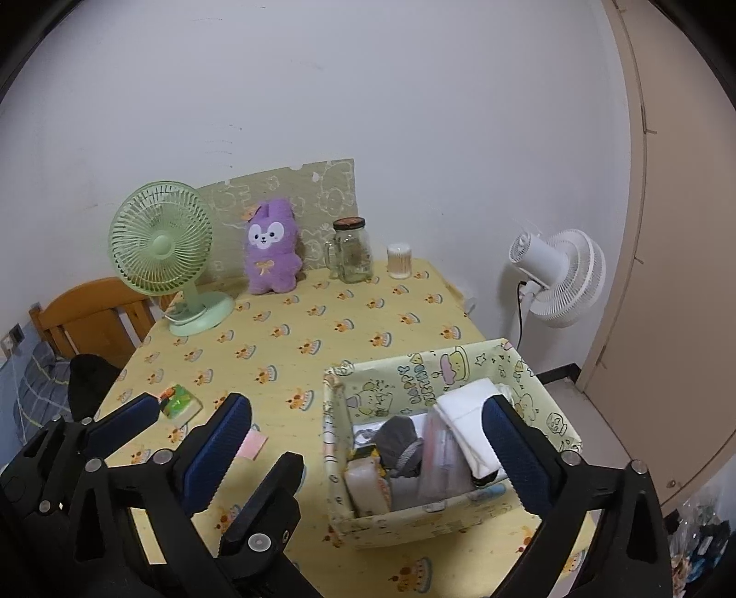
How far does the surface at (275,383) lie from the point of view of this shot? Answer in meters.

The estimated depth of the surface at (275,383) from the camera is 0.396 meters.

Which of these is closer to the viewer: the surface at (330,392) or the surface at (302,454)?

In the depth comparison of the surface at (330,392) and the surface at (302,454), the closer one is the surface at (330,392).

Which is the more distant of the surface at (421,186) and the surface at (537,396)?

Given the surface at (421,186) and the surface at (537,396), the farther one from the lens is the surface at (421,186).

Depth-wise, the surface at (416,233) or the surface at (150,391): which comes first?

Between the surface at (150,391) and the surface at (416,233), the nearer to the camera turns out to be the surface at (150,391).

What's the 3D distance the surface at (537,396) to the surface at (150,391)? Answer in meters.

The estimated distance from the surface at (150,391) to the surface at (537,396) is 0.564 meters.

